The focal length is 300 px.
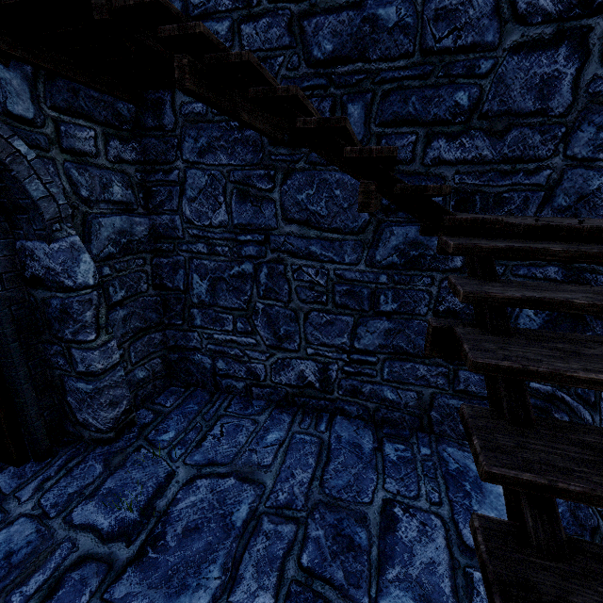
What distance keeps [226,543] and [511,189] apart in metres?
4.88

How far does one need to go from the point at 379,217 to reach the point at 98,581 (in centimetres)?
474

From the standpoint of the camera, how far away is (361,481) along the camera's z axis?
3781mm

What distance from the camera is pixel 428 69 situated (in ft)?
10.8

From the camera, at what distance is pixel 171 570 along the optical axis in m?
2.83

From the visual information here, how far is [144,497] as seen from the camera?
11.5 feet

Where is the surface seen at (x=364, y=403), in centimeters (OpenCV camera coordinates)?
(99, 161, 474)

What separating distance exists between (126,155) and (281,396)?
4.30m

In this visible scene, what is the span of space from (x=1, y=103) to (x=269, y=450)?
4.82 m

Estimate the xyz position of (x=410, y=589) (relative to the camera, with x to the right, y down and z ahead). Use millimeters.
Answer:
(988, 2614, 2738)

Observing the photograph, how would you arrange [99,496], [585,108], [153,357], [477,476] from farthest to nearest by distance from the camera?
1. [153,357]
2. [477,476]
3. [99,496]
4. [585,108]

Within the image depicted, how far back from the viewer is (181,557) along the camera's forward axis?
2.94 meters

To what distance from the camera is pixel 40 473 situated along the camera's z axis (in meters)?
3.78

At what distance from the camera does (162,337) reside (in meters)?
5.21

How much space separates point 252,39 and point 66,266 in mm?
3472

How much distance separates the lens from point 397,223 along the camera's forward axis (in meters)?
3.84

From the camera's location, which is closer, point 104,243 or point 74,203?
point 74,203

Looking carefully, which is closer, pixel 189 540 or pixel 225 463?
pixel 189 540

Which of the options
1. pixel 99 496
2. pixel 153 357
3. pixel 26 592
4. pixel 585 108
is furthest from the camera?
pixel 153 357

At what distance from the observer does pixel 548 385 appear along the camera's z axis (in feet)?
12.6

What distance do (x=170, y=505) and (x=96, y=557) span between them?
2.38 feet

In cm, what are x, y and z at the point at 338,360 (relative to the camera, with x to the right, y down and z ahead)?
(57, 91, 464)

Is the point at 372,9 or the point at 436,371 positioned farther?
the point at 436,371
